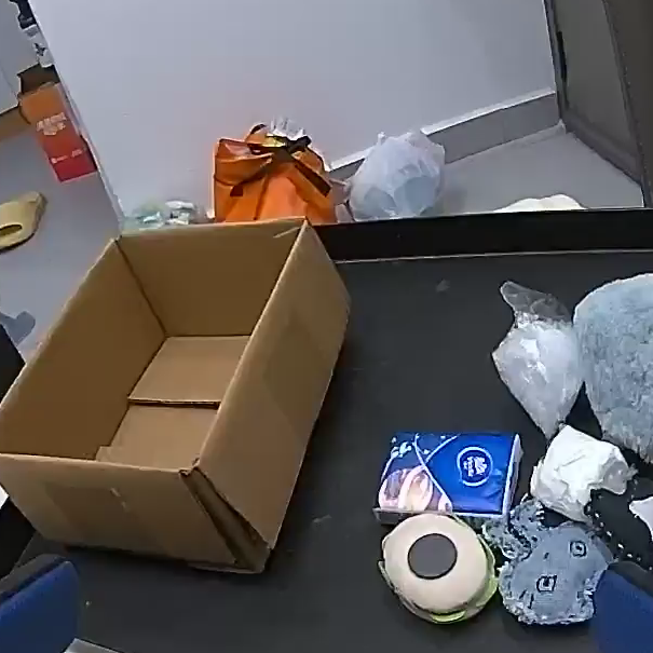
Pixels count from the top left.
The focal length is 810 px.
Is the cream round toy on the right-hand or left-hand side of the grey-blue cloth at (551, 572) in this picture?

Left.

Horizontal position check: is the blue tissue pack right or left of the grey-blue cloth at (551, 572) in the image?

Left.

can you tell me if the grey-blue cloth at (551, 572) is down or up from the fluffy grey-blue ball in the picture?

Down.

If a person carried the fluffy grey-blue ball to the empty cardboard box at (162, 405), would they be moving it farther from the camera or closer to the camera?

Farther.

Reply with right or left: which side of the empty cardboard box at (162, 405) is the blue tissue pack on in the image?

Right.

